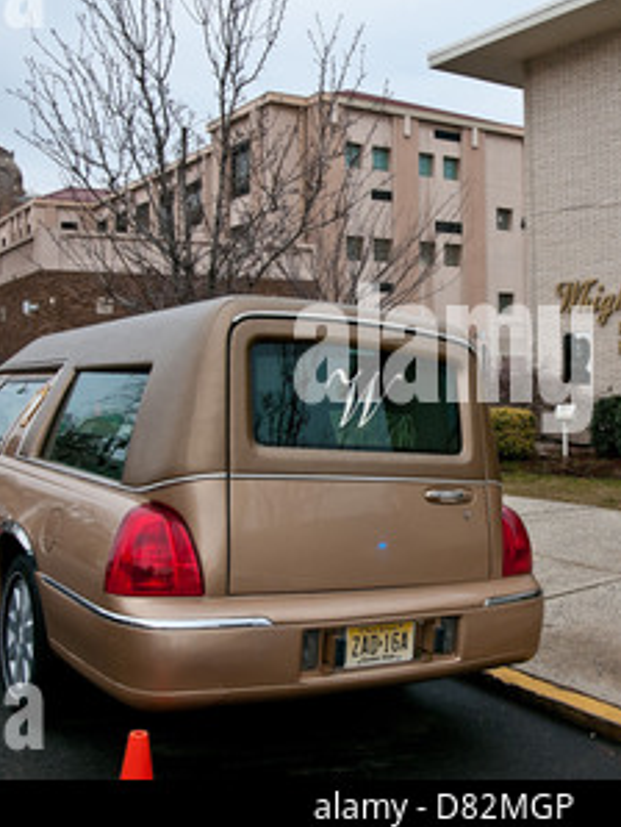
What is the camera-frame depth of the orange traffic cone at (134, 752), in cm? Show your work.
Edge pixels: (136, 729), (136, 780)
Actual size across the line of sight ≈ 15.3 cm
Apparent size = 780 - 729 = 51 px
Focal length ≈ 930 px
Depth = focal length * actual size / apparent size = 930 * 15.3 / 51 = 279.0 cm
